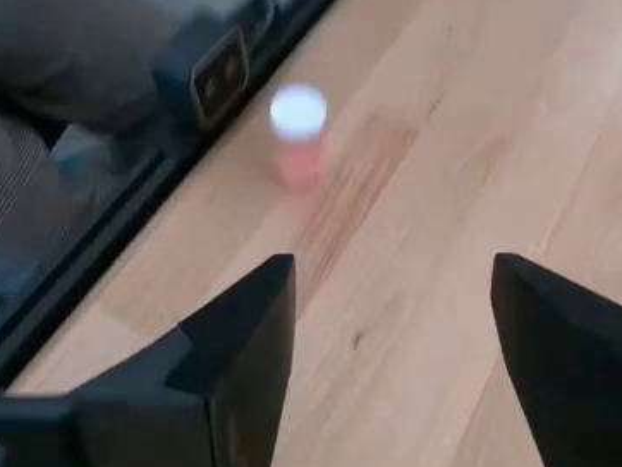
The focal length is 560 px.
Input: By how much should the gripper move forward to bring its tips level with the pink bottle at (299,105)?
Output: around 16.4 centimetres
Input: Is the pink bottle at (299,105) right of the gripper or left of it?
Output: left
